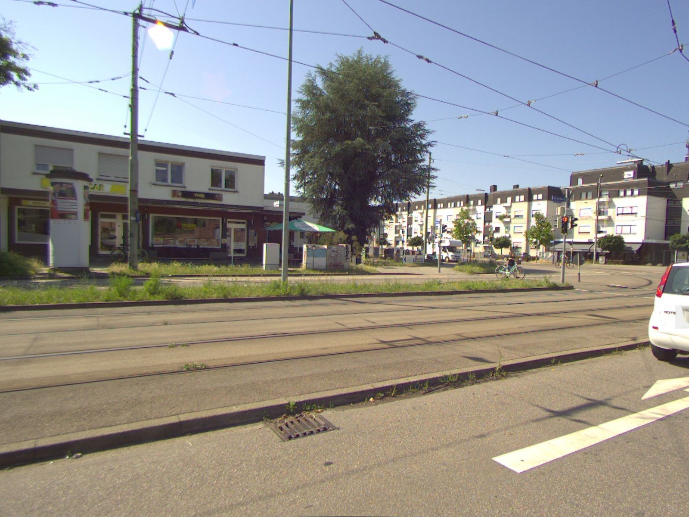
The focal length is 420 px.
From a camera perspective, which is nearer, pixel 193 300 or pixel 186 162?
pixel 193 300

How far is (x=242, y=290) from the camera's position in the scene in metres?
11.1

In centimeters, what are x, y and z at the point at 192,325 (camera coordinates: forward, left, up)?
(745, 266, -112)

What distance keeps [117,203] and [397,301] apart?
2192 centimetres

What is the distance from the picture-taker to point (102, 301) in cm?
923

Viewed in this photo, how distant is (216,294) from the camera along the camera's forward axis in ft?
34.9

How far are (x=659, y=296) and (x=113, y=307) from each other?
9.93 meters

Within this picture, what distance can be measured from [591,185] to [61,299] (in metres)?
77.1

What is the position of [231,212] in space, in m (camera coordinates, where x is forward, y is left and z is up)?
(29.87, 7.91, 3.12)

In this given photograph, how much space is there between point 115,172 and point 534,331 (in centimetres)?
2436

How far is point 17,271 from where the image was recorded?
53.4ft

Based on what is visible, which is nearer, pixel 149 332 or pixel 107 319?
pixel 149 332

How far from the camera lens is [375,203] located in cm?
4066

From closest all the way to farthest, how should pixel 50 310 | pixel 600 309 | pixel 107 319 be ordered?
pixel 107 319 → pixel 50 310 → pixel 600 309

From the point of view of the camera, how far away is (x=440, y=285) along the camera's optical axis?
1462cm

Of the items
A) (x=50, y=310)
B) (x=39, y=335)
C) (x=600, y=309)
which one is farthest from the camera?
(x=600, y=309)

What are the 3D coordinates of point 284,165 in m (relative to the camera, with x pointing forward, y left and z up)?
(12.06, 1.70, 2.53)

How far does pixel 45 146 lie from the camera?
2296cm

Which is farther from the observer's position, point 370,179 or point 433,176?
point 433,176

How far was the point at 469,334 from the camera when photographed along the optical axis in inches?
295

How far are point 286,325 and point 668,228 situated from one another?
77490 millimetres

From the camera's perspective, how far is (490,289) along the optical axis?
50.0ft

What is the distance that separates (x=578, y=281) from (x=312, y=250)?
45.1 ft
